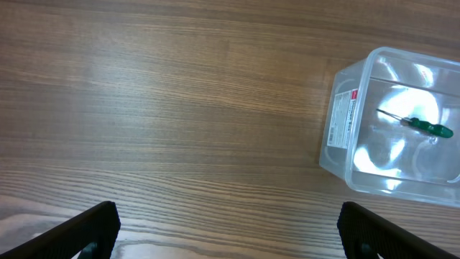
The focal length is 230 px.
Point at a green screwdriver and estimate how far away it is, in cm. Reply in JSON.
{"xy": [440, 130], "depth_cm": 39.8}
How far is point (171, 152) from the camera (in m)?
0.364
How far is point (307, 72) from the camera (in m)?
0.379
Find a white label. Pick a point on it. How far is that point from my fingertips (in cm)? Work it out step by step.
Where the fingertips would meet: pixel (228, 213), depth ≈ 9.5 cm
White label: pixel (346, 98), depth ≈ 33.3 cm
Forward = object depth - fingertip depth = 33.3 - 9.5 = 23.8 cm
Right of the fingertips ≈ 16.7 cm
Down from the fingertips ≈ -8.0 cm
Distance = √(forward² + right² + down²) = √(23.8² + 16.7² + (-8.0)²) = 30.2 cm
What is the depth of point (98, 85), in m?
0.348
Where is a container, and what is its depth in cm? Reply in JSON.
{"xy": [393, 161], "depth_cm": 40.3}
